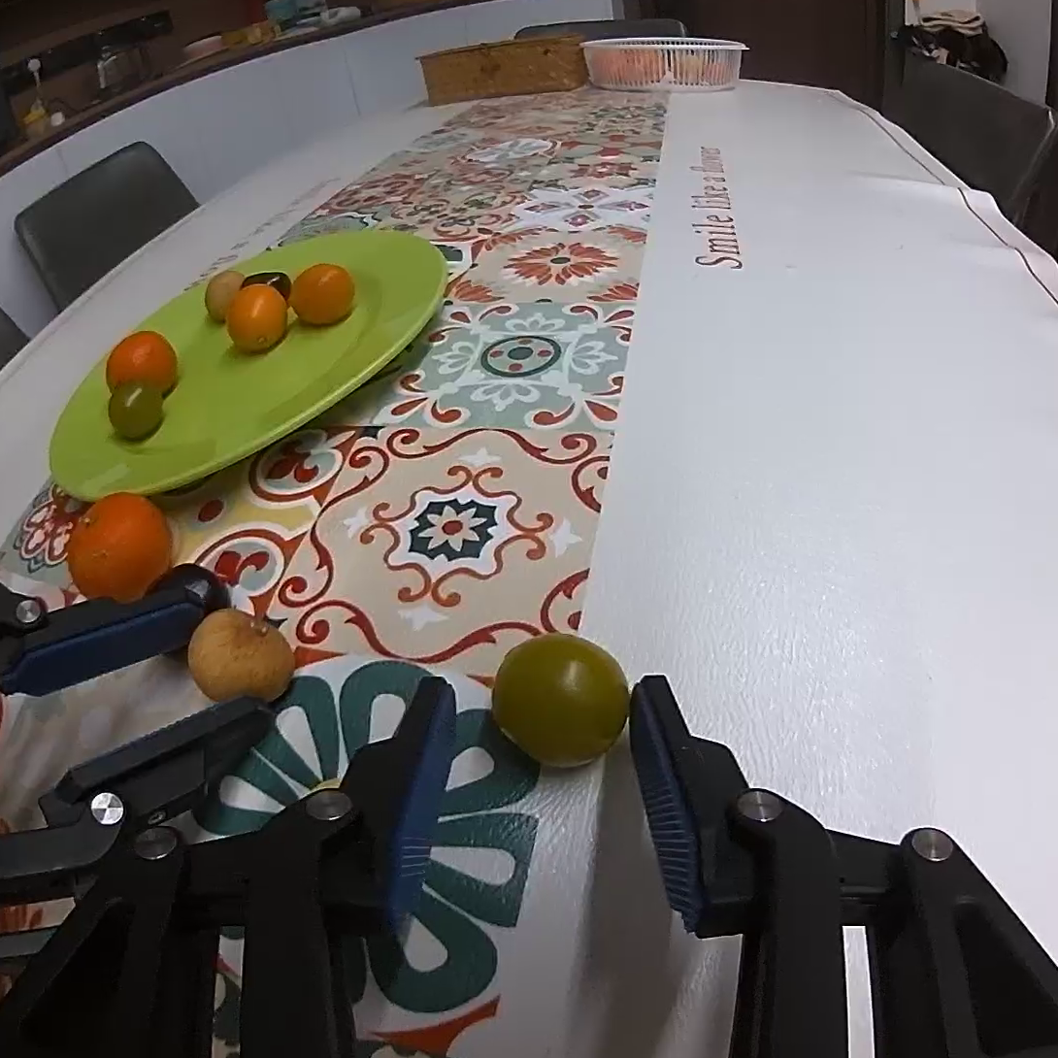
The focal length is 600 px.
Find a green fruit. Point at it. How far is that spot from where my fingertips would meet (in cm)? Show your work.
Where the fingertips would meet: at (548, 696), depth ≈ 12.9 cm
Green fruit: at (558, 697), depth ≈ 11.4 cm
Forward = object depth - fingertip depth = 11.4 - 12.9 = -1.5 cm
Right of the fingertips ≈ 0.2 cm
Down from the fingertips ≈ -0.4 cm
Straight-line distance = √(forward² + right² + down²) = √((-1.5)² + 0.2² + (-0.4)²) = 1.6 cm
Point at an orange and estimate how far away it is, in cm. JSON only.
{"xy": [121, 540], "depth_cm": 15.6}
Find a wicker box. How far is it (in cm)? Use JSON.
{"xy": [520, 66], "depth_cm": 72.2}
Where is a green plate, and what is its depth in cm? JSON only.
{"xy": [234, 404], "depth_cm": 23.4}
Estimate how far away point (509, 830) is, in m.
0.118
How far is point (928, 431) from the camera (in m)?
0.181
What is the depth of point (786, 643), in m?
0.139
